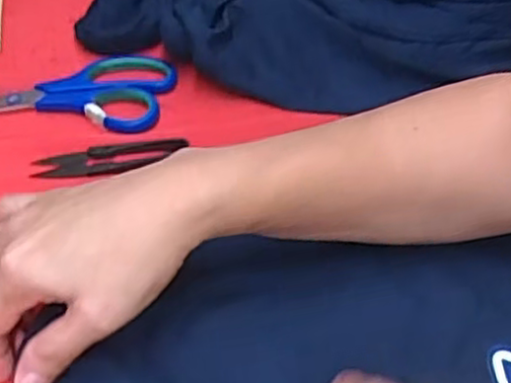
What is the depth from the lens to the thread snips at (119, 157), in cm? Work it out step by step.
Opposite edges: (32, 167), (189, 146)
True span across the line of sight ≈ 10.4 cm
Span in the image = sqrt((189 - 32)^2 + (167 - 146)^2) = 158 px
Focal length ≈ 700 px
Depth = focal length * true span / span in the image = 700 * 10.4 / 158 = 46.1 cm
